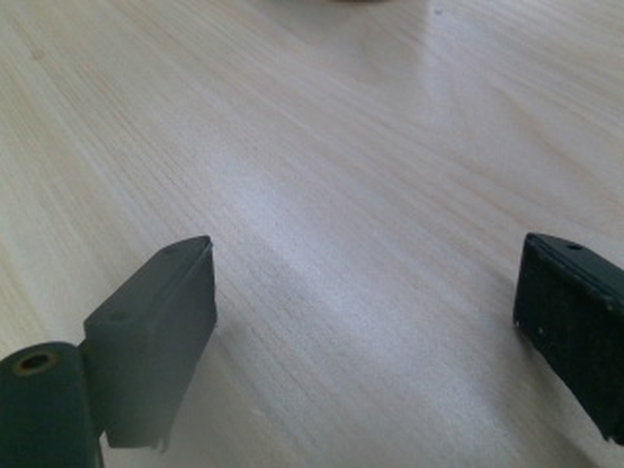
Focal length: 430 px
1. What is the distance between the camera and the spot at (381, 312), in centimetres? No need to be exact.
11 cm.
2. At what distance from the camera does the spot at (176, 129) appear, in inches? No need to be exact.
6 in.
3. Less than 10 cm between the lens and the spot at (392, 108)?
No.
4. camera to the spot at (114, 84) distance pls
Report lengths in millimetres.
162 mm.
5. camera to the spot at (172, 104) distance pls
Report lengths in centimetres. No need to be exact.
15 cm.
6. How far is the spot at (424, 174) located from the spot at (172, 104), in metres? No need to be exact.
0.09 m.
